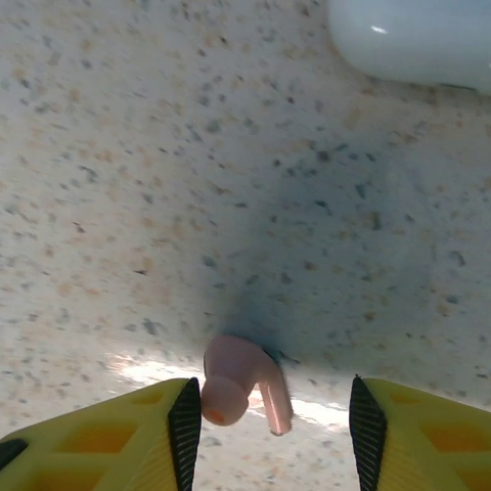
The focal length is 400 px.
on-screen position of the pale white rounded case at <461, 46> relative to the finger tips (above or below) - above
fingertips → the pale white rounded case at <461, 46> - 0.08 metres
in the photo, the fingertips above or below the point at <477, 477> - above
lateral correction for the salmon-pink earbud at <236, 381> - 0.01 metres to the left
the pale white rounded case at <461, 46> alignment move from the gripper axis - 0.03 metres to the right, then 0.07 metres up
